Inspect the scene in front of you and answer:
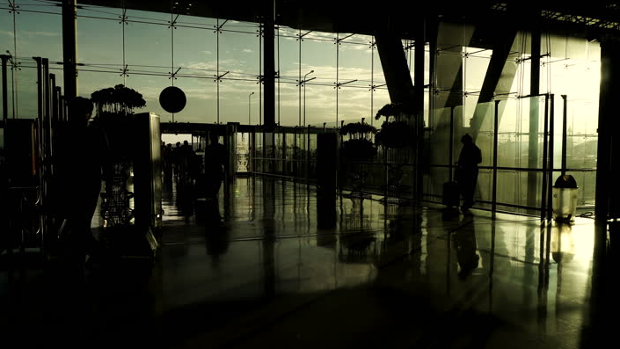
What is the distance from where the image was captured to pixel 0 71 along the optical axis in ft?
21.1

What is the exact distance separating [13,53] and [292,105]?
9.39 meters

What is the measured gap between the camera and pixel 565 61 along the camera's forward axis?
17.8 m

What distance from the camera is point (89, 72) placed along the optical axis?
16.4m

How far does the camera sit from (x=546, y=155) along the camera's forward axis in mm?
9152

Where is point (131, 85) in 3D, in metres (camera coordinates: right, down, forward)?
(-6.05, -3.01, 17.55)

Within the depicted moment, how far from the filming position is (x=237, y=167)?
73.7 feet

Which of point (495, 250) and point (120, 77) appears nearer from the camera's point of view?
point (495, 250)

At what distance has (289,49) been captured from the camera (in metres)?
19.5

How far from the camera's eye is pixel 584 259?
18.1 feet

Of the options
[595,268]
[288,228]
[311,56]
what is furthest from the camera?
[311,56]

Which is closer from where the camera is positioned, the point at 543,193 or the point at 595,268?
the point at 595,268

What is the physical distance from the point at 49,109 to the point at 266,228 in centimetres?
337

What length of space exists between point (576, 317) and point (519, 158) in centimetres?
797

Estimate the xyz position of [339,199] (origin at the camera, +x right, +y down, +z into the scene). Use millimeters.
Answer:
(740, 628, 13026)

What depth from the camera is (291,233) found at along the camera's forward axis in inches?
286

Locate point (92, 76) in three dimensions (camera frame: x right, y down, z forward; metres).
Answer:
(-6.89, -3.09, 16.46)

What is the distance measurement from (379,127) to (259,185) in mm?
5788

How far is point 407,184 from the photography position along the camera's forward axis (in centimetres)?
1347

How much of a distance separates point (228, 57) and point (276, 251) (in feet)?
46.8

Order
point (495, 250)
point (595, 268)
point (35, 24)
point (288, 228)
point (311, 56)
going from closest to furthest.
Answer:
point (595, 268)
point (495, 250)
point (288, 228)
point (35, 24)
point (311, 56)

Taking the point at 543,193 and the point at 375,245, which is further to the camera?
the point at 543,193

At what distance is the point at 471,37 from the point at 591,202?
28.2 feet
